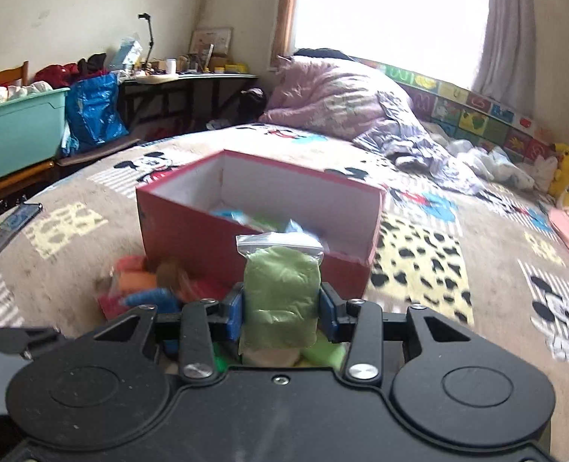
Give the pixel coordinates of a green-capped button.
I can't spot any green-capped button.
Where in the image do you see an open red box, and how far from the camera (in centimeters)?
(190, 230), 27.6 centimetres
